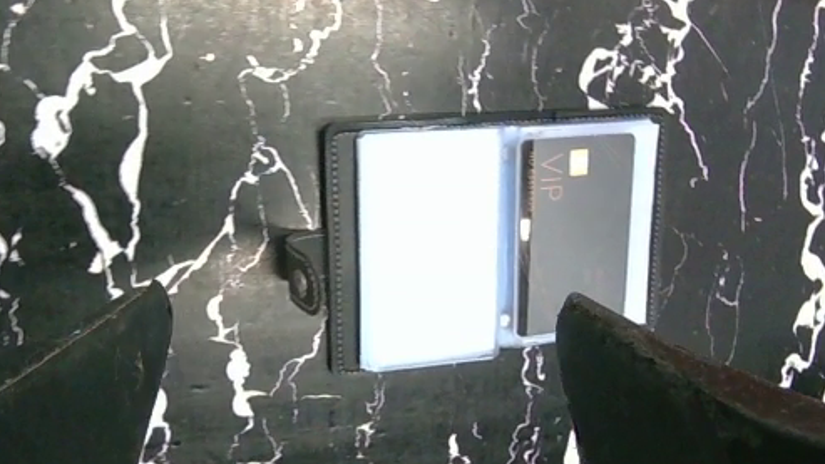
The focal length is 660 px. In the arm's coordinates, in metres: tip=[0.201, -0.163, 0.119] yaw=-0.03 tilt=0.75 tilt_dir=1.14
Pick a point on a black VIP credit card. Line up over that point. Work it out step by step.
Black VIP credit card: pixel (574, 178)
Where the gripper would land: (268, 224)
Error right in the picture ≈ 0.127 m
Error up in the picture ≈ 0.015 m
Picture right, in the arm's axes = (cos(yaw), sin(yaw)) = (cos(-0.03), sin(-0.03)) = (1.000, -0.030)
Picture up, in the arm's axes = (-sin(yaw), cos(yaw)) = (0.030, 1.000)
Move = error right × picture right + error up × picture up = 0.127 × (1.000, -0.030) + 0.015 × (0.030, 1.000) = (0.127, 0.011) m
Target = tip + move = (0.201, -0.163) + (0.127, 0.011) = (0.328, -0.152) m
Distance to move = √(0.127² + 0.011²) = 0.127 m
Lined up before the move (within 0.02 m)? 0.127 ≥ 0.02, so no
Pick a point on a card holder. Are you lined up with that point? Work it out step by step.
Card holder: pixel (467, 221)
Where the gripper would land: (268, 224)
Error right in the picture ≈ 0.078 m
Error up in the picture ≈ -0.002 m
Picture right, in the arm's axes = (cos(yaw), sin(yaw)) = (cos(-0.03), sin(-0.03)) = (1.000, -0.030)
Picture up, in the arm's axes = (-sin(yaw), cos(yaw)) = (0.030, 1.000)
Move = error right × picture right + error up × picture up = 0.078 × (1.000, -0.030) + (-0.002) × (0.030, 1.000) = (0.078, -0.004) m
Target = tip + move = (0.201, -0.163) + (0.078, -0.004) = (0.279, -0.167) m
Distance to move = √(0.078² + (-0.004)²) = 0.078 m
Lined up (within 0.02 m)? 0.078 ≥ 0.02, so no
